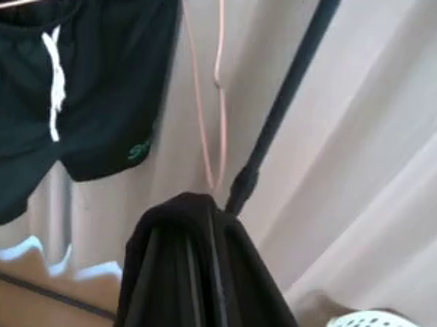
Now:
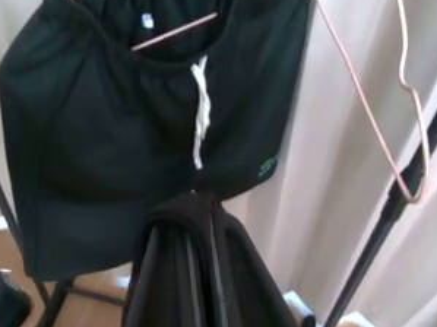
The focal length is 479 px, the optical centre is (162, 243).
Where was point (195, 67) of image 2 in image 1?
[46, 36]
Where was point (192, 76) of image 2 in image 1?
[43, 45]
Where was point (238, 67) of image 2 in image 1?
[103, 47]
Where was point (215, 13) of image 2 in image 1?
out of view
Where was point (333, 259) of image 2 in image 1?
hidden
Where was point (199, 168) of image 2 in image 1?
[56, 141]
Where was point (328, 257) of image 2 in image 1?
hidden
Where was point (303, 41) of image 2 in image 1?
[171, 33]
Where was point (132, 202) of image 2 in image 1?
out of view
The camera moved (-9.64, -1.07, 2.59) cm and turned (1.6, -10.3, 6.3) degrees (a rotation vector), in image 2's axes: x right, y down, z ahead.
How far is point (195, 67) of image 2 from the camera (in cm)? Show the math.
In image 1: (46, 36)
Lens distortion: small
Corrected for the turn = (46, 36) rotated by (-1.6, 10.3, -6.3) degrees = (115, 66)
Disparity in x = 115 - 195 = -80 px
Pixels from centre = 115 - 162 = -47 px
Depth = (focal length × move right - pixels from centre × move ahead) / disparity = (479 × (-9.64) - (-47) × 2.59) / (-80) = (-4617.56 - (-121.73)) / (-80) = -4495.83 / (-80) = 56.2 cm
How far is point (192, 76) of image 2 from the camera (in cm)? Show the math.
In image 1: (43, 45)
Lens distortion: small
Corrected for the turn = (43, 45) rotated by (-1.6, 10.3, -6.3) degrees = (113, 75)
Disparity in x = 113 - 192 = -79 px
Pixels from centre = 113 - 162 = -49 px
Depth = (focal length × move right - pixels from centre × move ahead) / disparity = (479 × (-9.64) - (-49) × 2.59) / (-79) = (-4617.56 - (-126.91)) / (-79) = -4490.65 / (-79) = 56.8 cm
